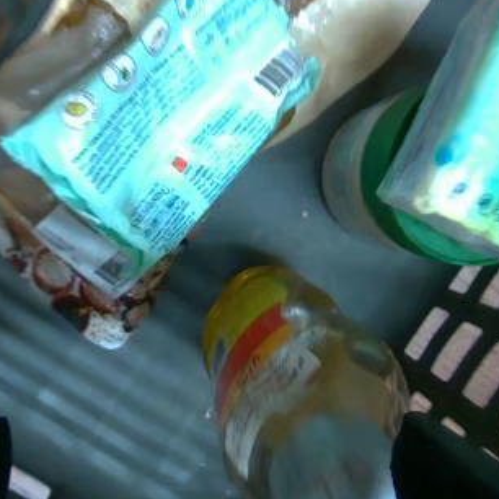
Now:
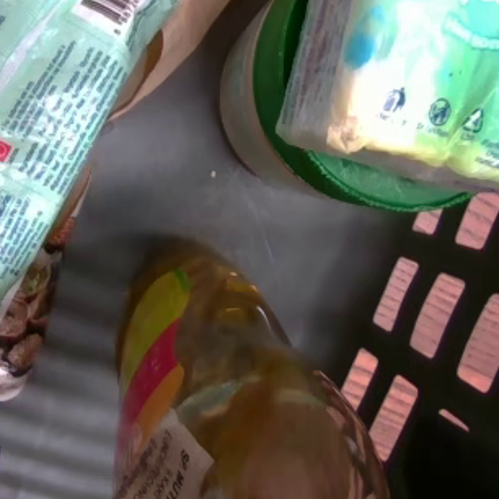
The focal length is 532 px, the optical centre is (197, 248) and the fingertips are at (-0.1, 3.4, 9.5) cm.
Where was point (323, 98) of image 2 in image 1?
[414, 178]
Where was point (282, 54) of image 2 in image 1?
[390, 145]
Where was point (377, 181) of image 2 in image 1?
[434, 238]
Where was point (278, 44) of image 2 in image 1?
[388, 138]
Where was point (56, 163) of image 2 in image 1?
[212, 181]
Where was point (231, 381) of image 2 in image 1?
[324, 328]
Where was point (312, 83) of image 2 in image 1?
[408, 168]
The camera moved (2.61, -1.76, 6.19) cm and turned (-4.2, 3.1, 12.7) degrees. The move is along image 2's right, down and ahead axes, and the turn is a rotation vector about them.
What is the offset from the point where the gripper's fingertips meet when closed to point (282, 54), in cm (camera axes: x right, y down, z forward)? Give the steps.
In image 1: (390, 145)
Lens distortion: small
Corrected for the turn = (390, 145) rotated by (4.2, -3.1, -12.7) degrees = (330, 69)
Shift in x = 330 − 282 = 48 px
Pixels from centre = 330 − 197 = 133 px
Depth = (focal length × move right − pixels from centre × move ahead) / shift = (532 × 2.61 − 133 × 6.19) / 48 = (1388.52 − 823.27) / 48 = 565.25 / 48 = 11.8 cm
Right of the camera = (x − centre x) × depth / focal length = (282 − 197) × 11.8 / 532 = 1.9 cm
Down from the camera = (y − centre y) × depth / focal length = (54 − 248) × 11.8 / 532 = -4.3 cm
Offset = (right, down, depth) − fingertips = (1.9, -4.3, 11.8) − (-0.1, 3.4, 9.5) = (2.0, -7.7, 2.3) cm
If I closed now, would that point be between the fingertips? no
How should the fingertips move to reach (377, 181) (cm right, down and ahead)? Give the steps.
In image 1: (434, 238)
Lens distortion: small
Corrected for the turn = (434, 238) rotated by (4.2, -3.1, -12.7) degrees = (390, 152)
Shift in y = 152 − 181 = -29 px
Pixels from centre = 152 − 248 = -96 px
Depth = (focal length × move down − pixels from centre × move ahead) / shift = (532 × (-1.76) − (-96) × 6.19) / (-29) = (-936.32 − (-594.24)) / (-29) = -342.08 / (-29) = 11.8 cm
Right of the camera = (x − centre x) × depth / focal length = (377 − 197) × 11.8 / 532 = 4.0 cm
Down from the camera = (y − centre y) × depth / focal length = (181 − 248) × 11.8 / 532 = -1.5 cm
Offset = (right, down, depth) − fingertips = (4.0, -1.5, 11.8) − (-0.1, 3.4, 9.5) = (4.1, -4.9, 2.3) cm
If I closed now, would that point be between the fingertips? no
